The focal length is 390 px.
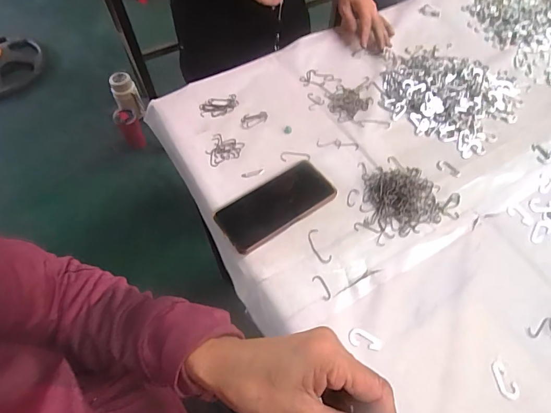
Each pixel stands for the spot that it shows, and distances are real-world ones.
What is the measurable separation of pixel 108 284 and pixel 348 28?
640mm

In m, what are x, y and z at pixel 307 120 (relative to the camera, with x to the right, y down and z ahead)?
(0.054, -0.145, 0.653)

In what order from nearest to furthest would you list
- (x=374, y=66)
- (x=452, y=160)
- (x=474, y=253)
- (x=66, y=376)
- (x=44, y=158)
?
(x=66, y=376), (x=474, y=253), (x=452, y=160), (x=374, y=66), (x=44, y=158)

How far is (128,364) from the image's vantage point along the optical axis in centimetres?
30.2

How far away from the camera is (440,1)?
821 millimetres

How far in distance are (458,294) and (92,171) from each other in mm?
1550

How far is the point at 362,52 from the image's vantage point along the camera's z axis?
0.729 metres

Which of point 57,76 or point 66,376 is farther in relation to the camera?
point 57,76

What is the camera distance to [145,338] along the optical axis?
0.962ft

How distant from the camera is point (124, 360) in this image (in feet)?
0.991

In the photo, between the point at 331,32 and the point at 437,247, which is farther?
the point at 331,32

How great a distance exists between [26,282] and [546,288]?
56.4 centimetres

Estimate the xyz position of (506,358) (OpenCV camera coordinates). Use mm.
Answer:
(266, 175, 447)

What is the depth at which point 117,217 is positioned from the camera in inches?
61.84

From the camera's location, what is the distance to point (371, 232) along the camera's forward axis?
53.6 centimetres

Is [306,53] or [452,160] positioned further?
[306,53]

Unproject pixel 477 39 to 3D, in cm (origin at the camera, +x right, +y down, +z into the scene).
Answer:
(39.6, -32.8, 76.1)

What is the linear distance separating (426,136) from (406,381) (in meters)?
0.374

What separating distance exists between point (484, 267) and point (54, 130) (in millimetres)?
1743

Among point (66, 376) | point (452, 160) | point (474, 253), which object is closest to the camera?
point (66, 376)

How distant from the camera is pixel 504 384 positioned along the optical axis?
43.5cm

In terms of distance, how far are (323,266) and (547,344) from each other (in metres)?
0.272

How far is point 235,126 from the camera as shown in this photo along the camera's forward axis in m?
0.642
